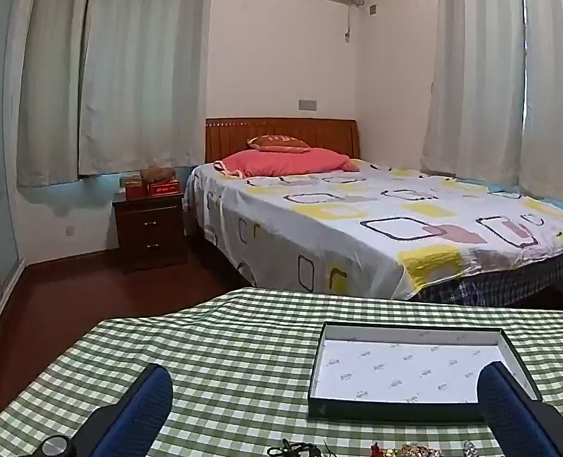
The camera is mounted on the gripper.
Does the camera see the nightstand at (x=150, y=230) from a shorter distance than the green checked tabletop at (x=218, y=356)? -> No
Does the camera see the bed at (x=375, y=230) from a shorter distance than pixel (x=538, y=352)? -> No
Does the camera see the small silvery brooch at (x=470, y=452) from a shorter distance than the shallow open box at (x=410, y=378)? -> Yes
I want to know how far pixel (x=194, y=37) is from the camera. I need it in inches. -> About 92.0 in
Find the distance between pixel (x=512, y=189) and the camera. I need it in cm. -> About 185.7 cm
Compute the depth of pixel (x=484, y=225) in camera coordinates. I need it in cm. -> About 118.3 cm
